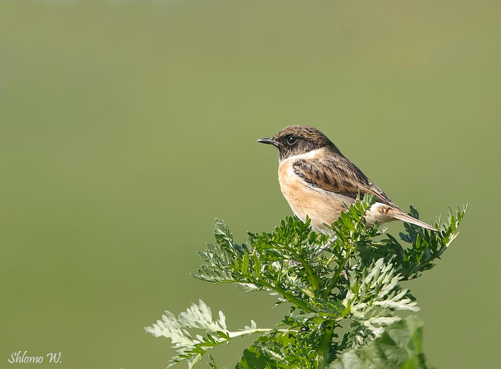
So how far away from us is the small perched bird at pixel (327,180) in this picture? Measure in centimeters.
56.2 cm

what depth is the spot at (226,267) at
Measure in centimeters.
29.2 cm

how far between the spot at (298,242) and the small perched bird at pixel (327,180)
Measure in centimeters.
27.4 cm

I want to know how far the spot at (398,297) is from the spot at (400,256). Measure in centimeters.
2.9 cm

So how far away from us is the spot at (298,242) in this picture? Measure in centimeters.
29.0 cm

